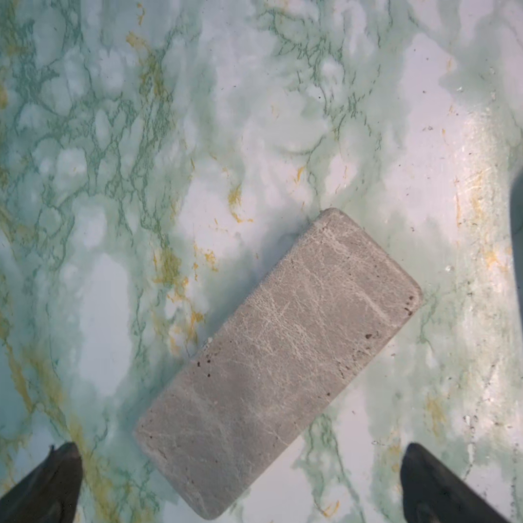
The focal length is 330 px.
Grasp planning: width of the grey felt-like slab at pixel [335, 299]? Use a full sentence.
To grasp the grey felt-like slab at pixel [335, 299], the gripper must open about 6.5 cm.
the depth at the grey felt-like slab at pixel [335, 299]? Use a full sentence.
The z-distance from the camera to the grey felt-like slab at pixel [335, 299] is 16.6 cm.
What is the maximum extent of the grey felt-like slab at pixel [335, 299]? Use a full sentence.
End to end, the grey felt-like slab at pixel [335, 299] spans about 16.0 cm.
